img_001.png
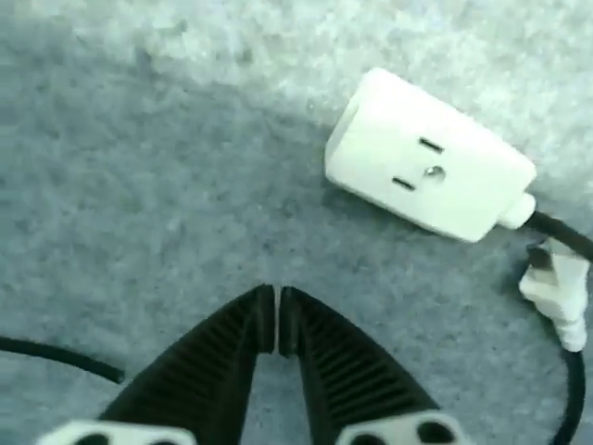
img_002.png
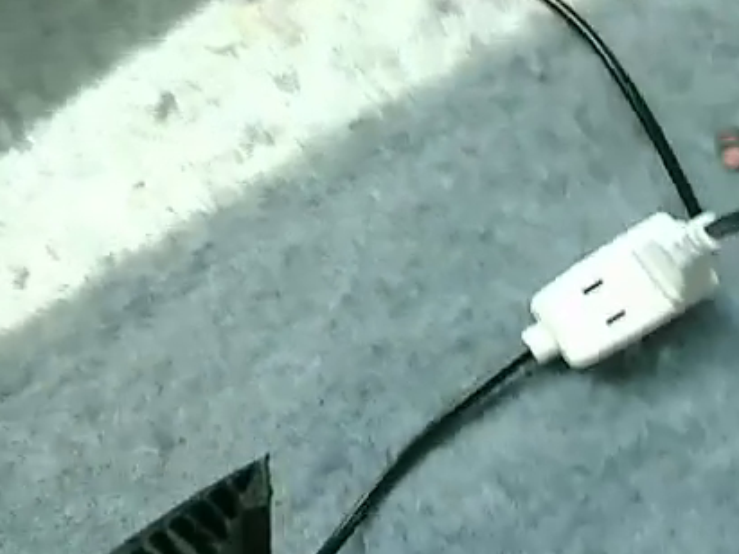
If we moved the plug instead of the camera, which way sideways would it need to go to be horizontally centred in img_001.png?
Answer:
left
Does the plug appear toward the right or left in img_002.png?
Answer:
right
